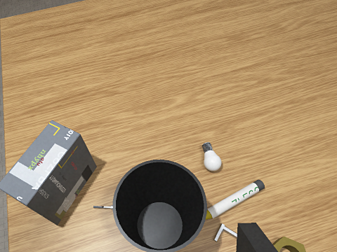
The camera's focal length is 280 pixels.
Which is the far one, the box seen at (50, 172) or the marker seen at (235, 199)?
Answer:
the marker
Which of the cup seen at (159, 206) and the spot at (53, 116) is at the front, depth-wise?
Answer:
The cup seen at (159, 206) is in front.
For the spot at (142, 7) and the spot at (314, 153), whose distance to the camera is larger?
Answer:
The spot at (142, 7) is further away.
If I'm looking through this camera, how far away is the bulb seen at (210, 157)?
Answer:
It's 38.8 cm away.
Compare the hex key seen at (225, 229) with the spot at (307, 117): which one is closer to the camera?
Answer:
The hex key seen at (225, 229) sits closer.
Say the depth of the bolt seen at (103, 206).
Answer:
Looks like 36.8 cm.
